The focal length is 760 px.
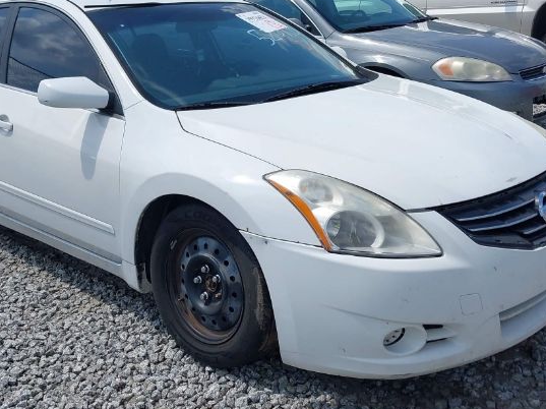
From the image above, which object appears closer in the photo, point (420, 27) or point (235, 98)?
point (235, 98)

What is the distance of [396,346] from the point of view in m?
2.88

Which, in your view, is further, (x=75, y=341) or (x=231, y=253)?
(x=75, y=341)

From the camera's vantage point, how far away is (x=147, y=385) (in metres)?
3.30

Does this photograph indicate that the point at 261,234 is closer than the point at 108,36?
Yes

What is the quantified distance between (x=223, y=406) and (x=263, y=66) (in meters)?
1.80

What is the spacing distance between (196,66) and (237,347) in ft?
4.83

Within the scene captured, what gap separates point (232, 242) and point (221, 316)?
0.38 metres

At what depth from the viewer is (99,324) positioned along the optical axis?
3.85 metres

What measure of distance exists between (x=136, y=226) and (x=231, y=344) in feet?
2.29

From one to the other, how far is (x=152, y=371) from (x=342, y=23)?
14.2 feet

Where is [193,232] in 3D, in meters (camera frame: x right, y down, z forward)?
(-0.34, 0.12, 3.25)

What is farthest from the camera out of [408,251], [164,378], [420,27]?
[420,27]

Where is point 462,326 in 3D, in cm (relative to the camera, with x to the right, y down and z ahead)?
(69, 44, 284)

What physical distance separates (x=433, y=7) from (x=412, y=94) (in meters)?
5.60

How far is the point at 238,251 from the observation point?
9.99 ft

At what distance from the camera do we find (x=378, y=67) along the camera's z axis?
6.33 m

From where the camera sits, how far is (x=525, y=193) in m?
3.13

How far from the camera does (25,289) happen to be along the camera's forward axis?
427 centimetres

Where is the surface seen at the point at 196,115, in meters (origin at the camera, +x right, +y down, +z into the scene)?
(-0.35, -0.40, 3.44)

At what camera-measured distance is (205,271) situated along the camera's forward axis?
10.7ft

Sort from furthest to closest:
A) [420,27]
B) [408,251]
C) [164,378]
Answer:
[420,27]
[164,378]
[408,251]

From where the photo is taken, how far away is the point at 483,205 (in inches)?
117
